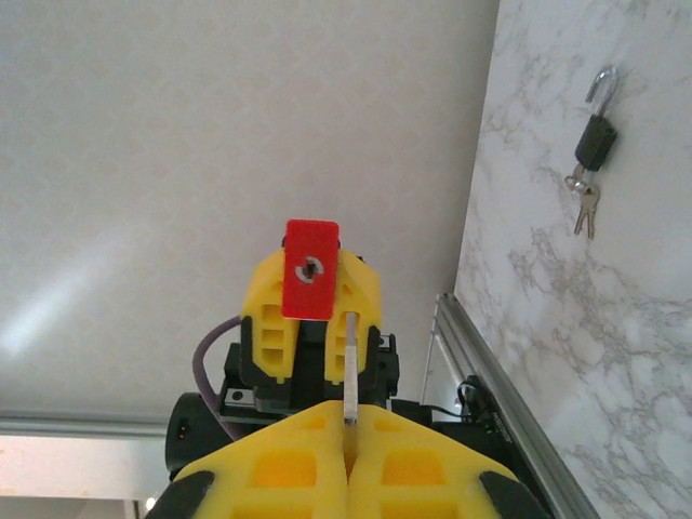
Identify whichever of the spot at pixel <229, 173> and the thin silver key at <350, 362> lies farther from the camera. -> the spot at pixel <229, 173>
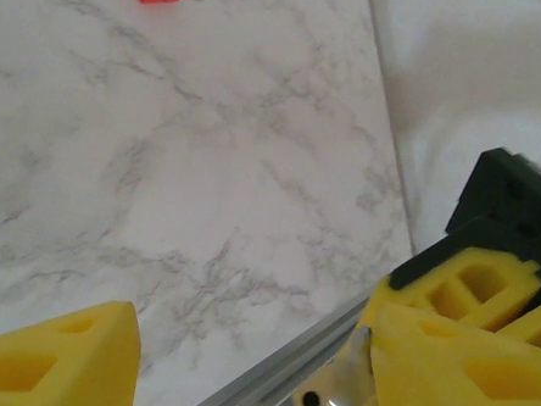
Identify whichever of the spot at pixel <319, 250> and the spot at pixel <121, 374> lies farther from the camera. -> the spot at pixel <319, 250>
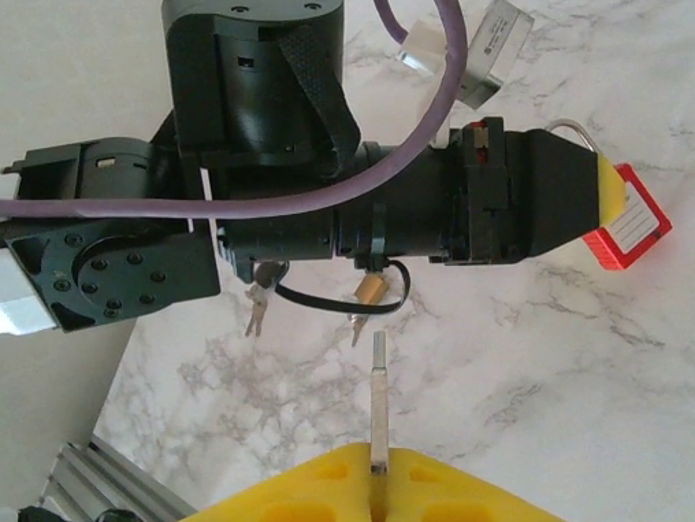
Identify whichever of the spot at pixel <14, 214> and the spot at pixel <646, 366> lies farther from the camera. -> the spot at pixel <646, 366>
